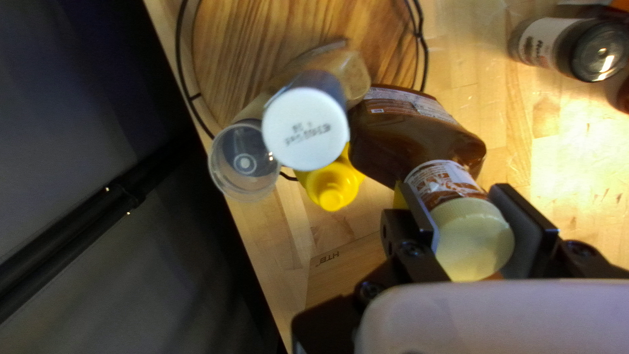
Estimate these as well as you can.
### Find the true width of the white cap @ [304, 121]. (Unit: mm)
Probably around 41 mm.

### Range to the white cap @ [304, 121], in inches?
I'd estimate 6.4 in.

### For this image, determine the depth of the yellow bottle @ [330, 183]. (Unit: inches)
Somewhere near 9.6 in.

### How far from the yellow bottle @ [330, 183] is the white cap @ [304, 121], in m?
Straight line: 0.088 m.

